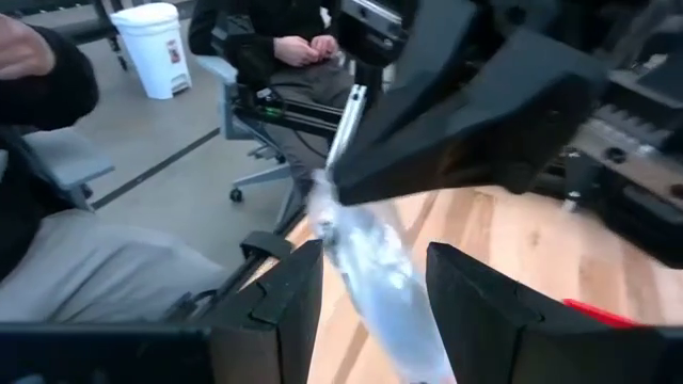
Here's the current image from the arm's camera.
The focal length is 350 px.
Q1. camera to the spot at <105, 206> distance pls
Round it.
A1. 1.7 m

Q2. Find the difference in distance from the camera, the spot at <200, 171> versus the spot at <495, 122>. Round it.
A2. 1.8 m

Q3. The spot at <362, 53> is less than 0.1 m from camera, true?
A3. no

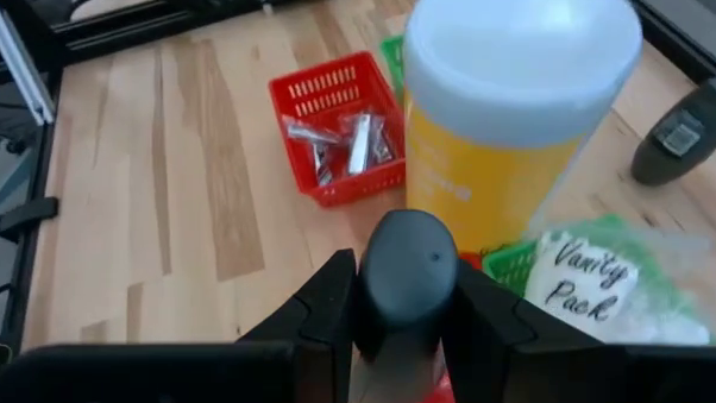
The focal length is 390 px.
Q4. camera to the spot at <380, 76> distance pls
Round it.
A4. 0.4 m

Q5. Find the difference in distance from the camera, the spot at <704, 83> versus the spot at <445, 69>. Round it.
A5. 0.1 m

Q6. The spot at <470, 93> is less than 0.4 m from camera, true?
A6. yes

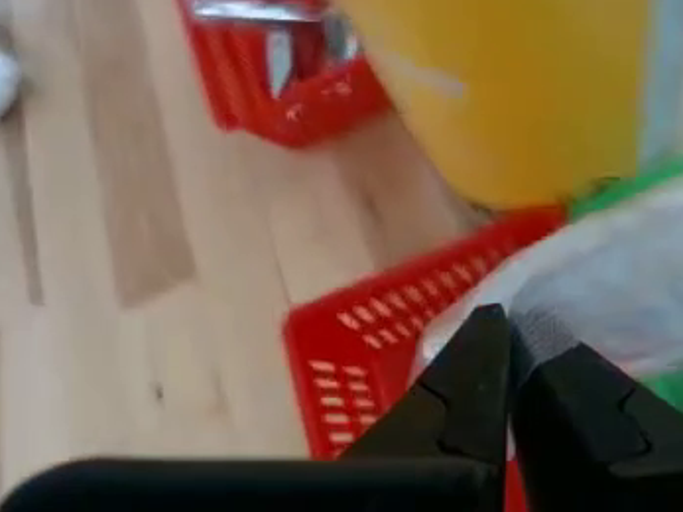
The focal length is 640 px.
Q7. camera to the spot at <534, 337> distance pls
Round it.
A7. 0.1 m

Q8. The spot at <264, 18> is less than 0.2 m from camera, true?
A8. no

